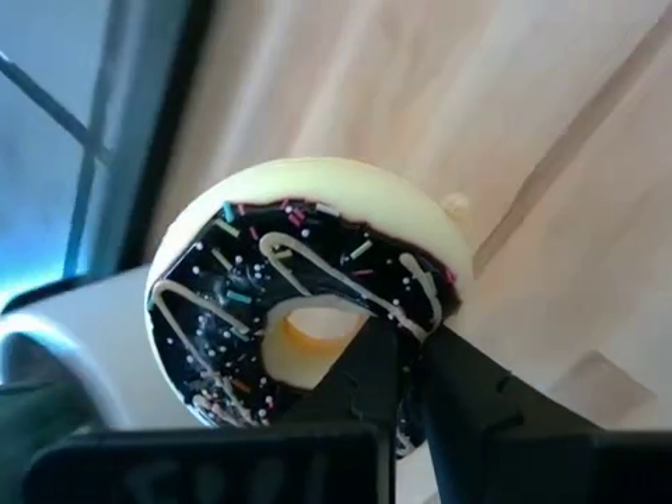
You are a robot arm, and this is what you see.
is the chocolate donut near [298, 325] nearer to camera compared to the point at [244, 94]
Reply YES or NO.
YES.

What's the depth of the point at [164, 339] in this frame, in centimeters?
Approx. 10.7 centimeters.

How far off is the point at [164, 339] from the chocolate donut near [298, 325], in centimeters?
Approx. 3.3 centimeters.

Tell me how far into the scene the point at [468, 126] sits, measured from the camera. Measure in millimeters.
Approx. 138 millimeters.

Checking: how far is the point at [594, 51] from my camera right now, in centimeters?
Approx. 11.5 centimeters.

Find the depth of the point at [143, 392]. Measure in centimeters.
Approx. 16.4 centimeters.

